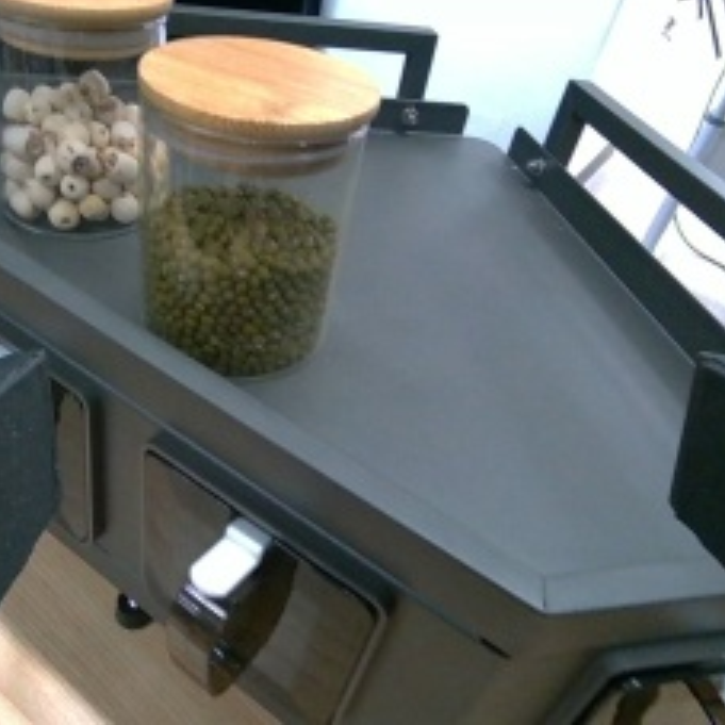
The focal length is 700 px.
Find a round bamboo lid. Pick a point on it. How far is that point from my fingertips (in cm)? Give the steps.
Where the fingertips would meet: pixel (356, 381), depth ≈ 11.2 cm
Round bamboo lid: pixel (260, 91), depth ≈ 18.1 cm
Forward = object depth - fingertip depth = 18.1 - 11.2 = 6.9 cm
Right of the fingertips ≈ -2.0 cm
Down from the fingertips ≈ -7.2 cm
Distance = √(forward² + right² + down²) = √(6.9² + (-2.0)² + (-7.2)²) = 10.2 cm
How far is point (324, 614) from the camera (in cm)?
19.3
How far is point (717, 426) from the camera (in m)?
0.09
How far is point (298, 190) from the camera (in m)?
0.18
